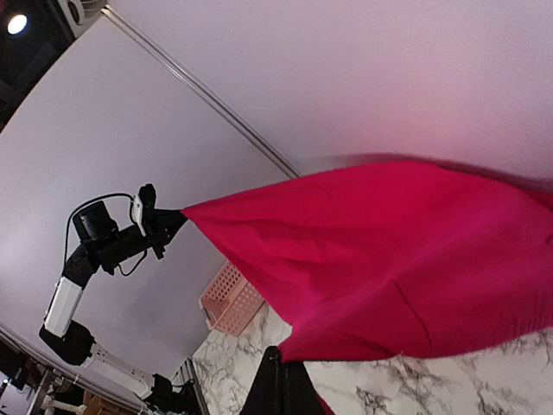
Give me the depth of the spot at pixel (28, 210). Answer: 65.4 centimeters
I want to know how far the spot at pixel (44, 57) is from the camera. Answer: 214.4 centimeters
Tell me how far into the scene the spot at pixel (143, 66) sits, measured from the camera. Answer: 75.6 centimeters
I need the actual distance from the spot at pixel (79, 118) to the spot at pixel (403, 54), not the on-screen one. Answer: 82.8 centimeters
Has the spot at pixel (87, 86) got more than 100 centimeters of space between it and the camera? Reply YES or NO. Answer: NO
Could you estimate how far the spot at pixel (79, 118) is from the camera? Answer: 69.5 centimeters
